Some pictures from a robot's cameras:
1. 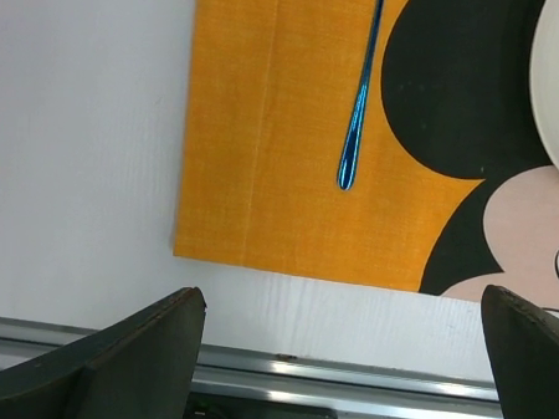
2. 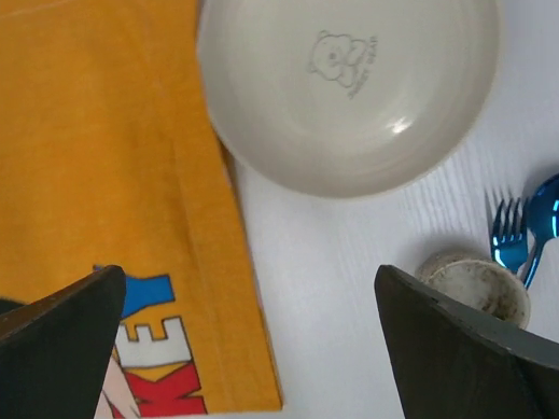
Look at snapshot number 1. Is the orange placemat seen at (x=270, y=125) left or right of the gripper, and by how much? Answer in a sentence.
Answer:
Laterally, the orange placemat seen at (x=270, y=125) lies away from the gripper tips by 4.6 cm to the left.
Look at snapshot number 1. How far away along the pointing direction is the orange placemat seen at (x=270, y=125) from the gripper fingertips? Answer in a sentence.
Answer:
The remaining forward travel before the fingers are even with the orange placemat seen at (x=270, y=125) is 17.3 cm.
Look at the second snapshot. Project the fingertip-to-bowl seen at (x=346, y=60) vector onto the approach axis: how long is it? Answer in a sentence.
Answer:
In the gripper's forward direction, the gap from the tips to the bowl seen at (x=346, y=60) measures 20.2 cm.
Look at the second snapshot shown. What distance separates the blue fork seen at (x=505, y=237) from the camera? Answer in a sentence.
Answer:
The blue fork seen at (x=505, y=237) has a depth from the camera of 30.5 cm.
